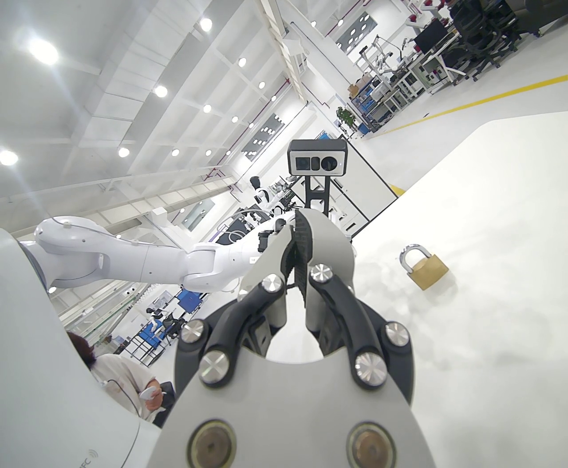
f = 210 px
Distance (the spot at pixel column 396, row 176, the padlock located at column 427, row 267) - 2.84 m
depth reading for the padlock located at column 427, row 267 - 0.27 m
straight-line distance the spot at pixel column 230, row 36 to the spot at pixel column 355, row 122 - 3.71 m
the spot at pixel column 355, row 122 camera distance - 5.81 m
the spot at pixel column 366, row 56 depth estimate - 5.00 m
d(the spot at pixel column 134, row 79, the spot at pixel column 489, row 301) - 4.04 m
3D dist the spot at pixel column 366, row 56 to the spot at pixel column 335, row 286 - 6.64 m
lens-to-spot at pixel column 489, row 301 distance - 0.20 m
